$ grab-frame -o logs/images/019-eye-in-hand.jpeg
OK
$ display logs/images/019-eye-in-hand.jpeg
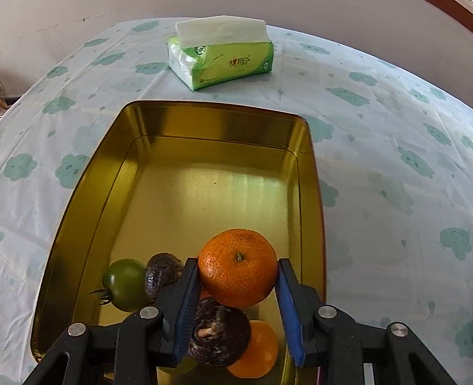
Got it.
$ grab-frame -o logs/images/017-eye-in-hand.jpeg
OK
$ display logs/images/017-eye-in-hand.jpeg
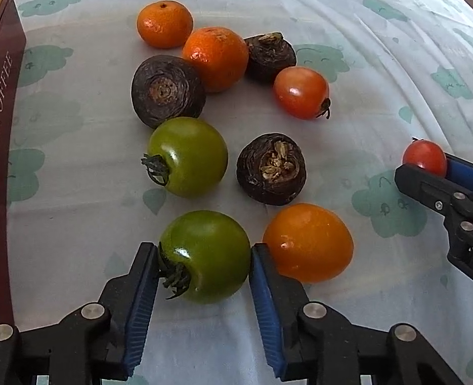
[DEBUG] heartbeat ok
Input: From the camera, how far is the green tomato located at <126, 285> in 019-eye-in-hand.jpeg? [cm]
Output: 13.9
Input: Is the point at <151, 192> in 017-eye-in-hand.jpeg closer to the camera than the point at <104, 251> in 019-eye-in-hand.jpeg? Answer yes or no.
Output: Yes
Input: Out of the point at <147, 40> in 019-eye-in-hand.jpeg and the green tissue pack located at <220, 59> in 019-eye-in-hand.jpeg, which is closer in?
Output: green tissue pack located at <220, 59> in 019-eye-in-hand.jpeg
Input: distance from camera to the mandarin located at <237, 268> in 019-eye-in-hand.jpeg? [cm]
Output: 10.1
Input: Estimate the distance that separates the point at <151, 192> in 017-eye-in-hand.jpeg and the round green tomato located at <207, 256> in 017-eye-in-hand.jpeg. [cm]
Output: 5.6
